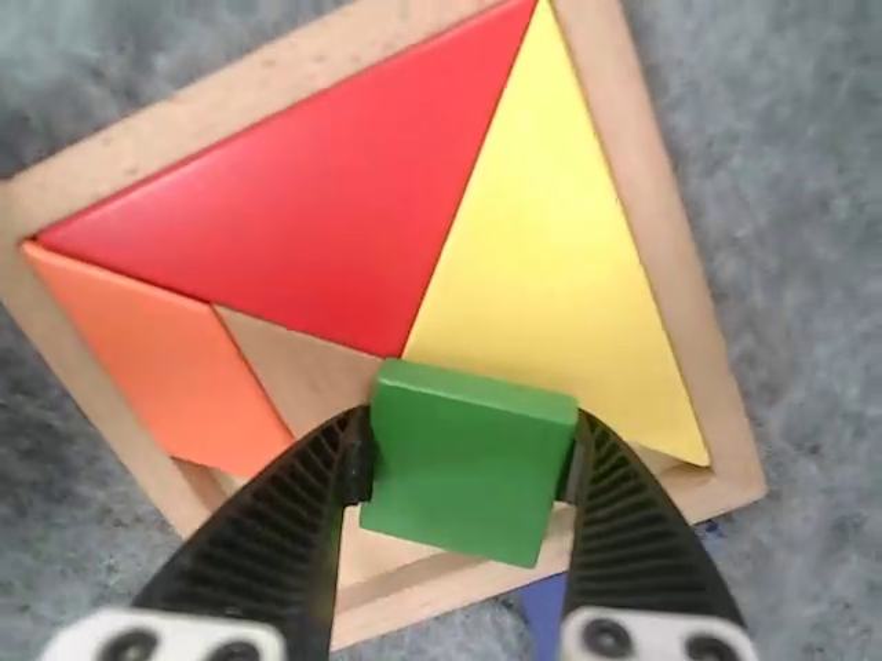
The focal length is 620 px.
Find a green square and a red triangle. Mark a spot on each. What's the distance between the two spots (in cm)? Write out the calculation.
Green square: pixel (470, 462), depth: about 11.9 cm
Red triangle: pixel (290, 219), depth: about 11.6 cm
Gap across the image: about 5.7 cm
Depth gap = 11.9 - 11.6 = 0.3 cm
Distance = sqrt(gap across the image^2 + depth gap^2) = sqrt(5.7^2 + 0.3^2) = 5.7 cm
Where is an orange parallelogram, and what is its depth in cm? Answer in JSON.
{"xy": [152, 358], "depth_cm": 12.5}
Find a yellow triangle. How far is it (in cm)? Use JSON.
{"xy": [553, 276], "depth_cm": 12.0}
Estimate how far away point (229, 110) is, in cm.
11.0
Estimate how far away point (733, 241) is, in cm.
12.4
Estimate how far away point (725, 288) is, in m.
0.128
